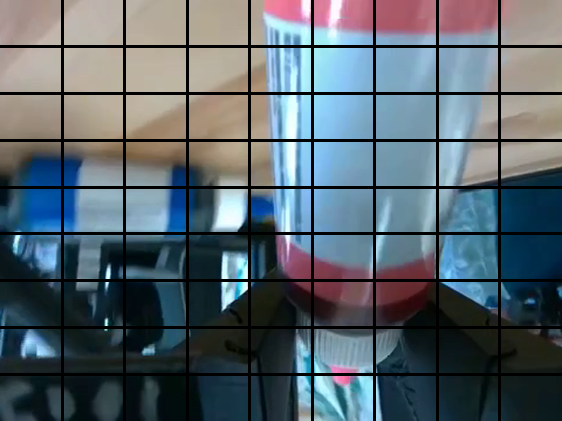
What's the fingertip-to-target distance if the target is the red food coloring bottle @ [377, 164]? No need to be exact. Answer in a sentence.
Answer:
The red food coloring bottle @ [377, 164] is located 60 mm from the end effector's fingertips.
